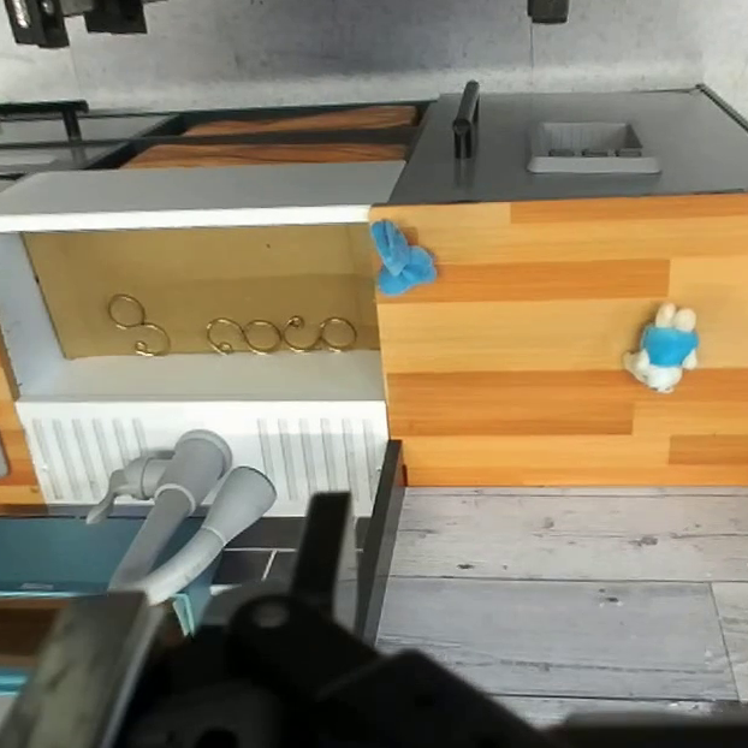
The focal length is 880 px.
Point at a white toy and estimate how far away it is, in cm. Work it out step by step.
Location: (670, 340)
Opposite edges: (643, 383), (694, 314)
Span in the image = √((694 - 643)² + (383 - 314)²) = 86 px
Real span ≈ 6.5 cm
Distance = focal length × real span / span in the image = 880 × 6.5 / 86 = 66.5 cm
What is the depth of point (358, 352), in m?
0.822
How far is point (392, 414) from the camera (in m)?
0.740
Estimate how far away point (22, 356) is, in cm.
79.6
